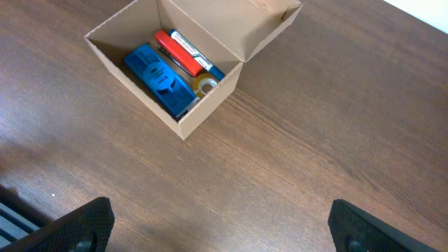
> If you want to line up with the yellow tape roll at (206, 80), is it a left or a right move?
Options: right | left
left
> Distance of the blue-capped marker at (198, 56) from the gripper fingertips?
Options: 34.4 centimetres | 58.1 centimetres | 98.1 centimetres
34.4 centimetres
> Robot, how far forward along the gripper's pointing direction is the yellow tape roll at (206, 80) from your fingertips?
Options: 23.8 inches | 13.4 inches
13.4 inches
